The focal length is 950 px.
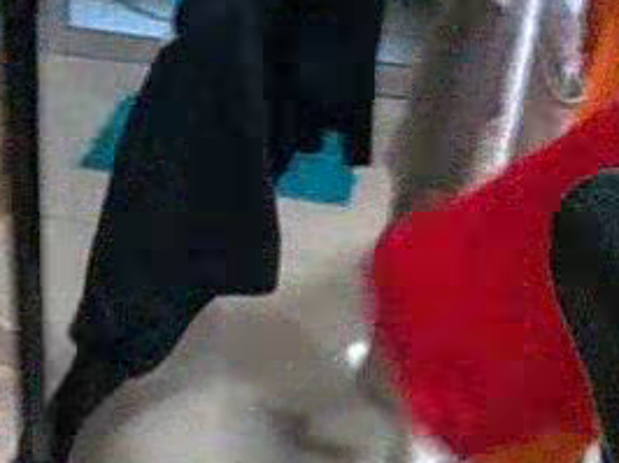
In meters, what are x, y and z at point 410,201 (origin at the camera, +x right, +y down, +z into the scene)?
(0.076, -0.023, 0.744)

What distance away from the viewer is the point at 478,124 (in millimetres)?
668

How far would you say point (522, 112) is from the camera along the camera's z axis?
2.185 ft

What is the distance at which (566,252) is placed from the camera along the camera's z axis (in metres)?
0.10

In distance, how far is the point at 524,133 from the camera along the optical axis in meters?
0.67

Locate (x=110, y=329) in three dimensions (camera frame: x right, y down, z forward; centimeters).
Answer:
(-15.3, 7.5, 71.3)

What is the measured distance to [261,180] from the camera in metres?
0.65

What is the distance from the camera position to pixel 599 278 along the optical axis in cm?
9.4

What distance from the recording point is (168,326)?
0.72 m

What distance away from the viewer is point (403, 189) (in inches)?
29.65

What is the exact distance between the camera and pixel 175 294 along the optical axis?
70.4 centimetres
